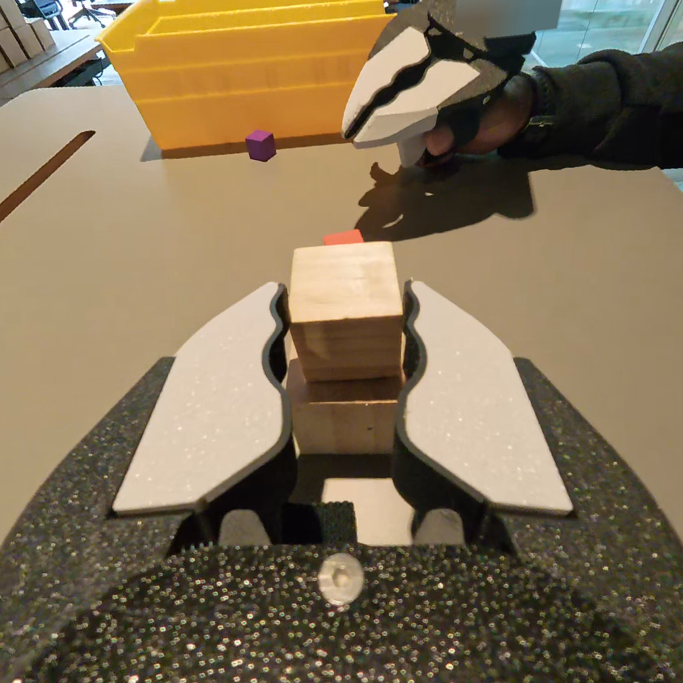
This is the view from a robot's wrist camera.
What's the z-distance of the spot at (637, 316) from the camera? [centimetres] About 23 centimetres from the camera.
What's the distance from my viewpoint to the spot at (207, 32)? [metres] Around 0.31 metres.
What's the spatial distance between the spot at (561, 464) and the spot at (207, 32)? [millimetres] It comes to 409 millimetres.
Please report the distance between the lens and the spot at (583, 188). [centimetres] 32 centimetres.
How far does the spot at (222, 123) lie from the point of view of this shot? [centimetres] Looks like 38 centimetres.
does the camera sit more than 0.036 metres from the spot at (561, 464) Yes
